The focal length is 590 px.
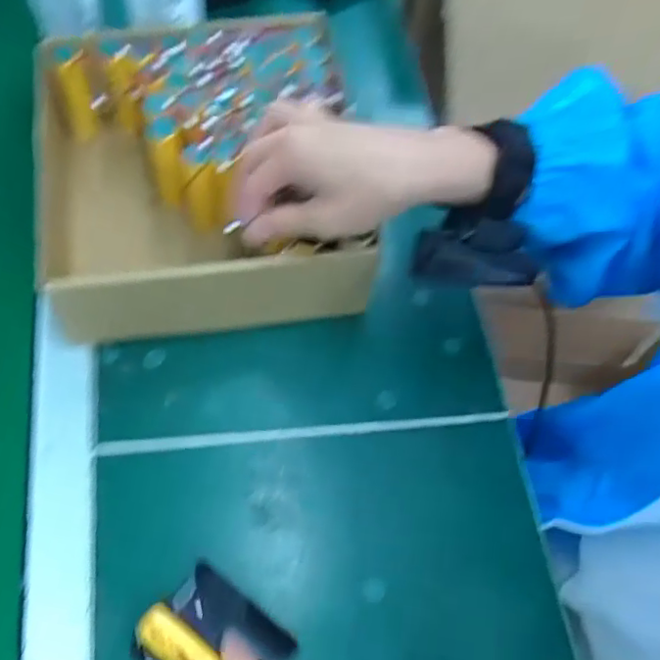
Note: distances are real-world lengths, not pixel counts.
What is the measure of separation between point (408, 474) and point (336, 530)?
0.218 ft

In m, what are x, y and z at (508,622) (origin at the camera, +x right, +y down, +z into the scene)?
(0.114, 0.191, 0.380)

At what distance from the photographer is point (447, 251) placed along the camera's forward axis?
37.3 cm

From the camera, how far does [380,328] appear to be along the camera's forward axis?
0.47 meters

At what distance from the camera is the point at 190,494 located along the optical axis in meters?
0.39

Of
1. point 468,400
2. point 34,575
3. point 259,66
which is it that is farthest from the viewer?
point 259,66

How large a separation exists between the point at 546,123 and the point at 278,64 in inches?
8.56

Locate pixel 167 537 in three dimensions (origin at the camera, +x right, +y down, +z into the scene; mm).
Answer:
(-111, 143, 379)

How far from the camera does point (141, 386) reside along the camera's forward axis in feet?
1.36

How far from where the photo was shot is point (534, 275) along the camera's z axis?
1.316 ft

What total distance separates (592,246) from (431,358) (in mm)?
128

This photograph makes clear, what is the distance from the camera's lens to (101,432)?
15.59 inches

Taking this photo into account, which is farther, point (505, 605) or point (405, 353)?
point (405, 353)

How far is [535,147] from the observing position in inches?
14.86

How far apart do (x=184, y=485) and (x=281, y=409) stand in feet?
0.29

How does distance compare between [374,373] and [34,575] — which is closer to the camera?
[34,575]

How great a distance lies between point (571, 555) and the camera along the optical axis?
395mm

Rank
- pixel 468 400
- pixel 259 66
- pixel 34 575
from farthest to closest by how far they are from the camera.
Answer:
pixel 259 66
pixel 468 400
pixel 34 575

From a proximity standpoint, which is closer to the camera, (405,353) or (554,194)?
(554,194)

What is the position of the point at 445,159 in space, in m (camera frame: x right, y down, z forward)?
(0.059, -0.089, 0.361)

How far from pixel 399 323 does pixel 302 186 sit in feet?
0.49

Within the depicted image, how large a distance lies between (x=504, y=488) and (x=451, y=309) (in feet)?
0.47

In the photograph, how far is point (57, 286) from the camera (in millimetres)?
368
